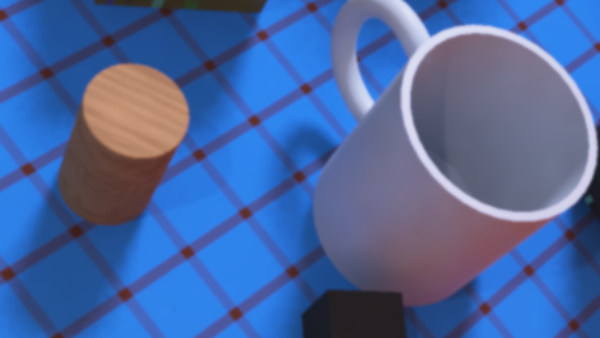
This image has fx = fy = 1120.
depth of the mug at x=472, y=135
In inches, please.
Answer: 17.2 in.
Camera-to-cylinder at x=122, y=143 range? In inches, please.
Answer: 13.9 in.
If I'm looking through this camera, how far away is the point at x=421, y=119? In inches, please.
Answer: 17.3 in.
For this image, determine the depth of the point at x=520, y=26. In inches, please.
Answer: 20.0 in.
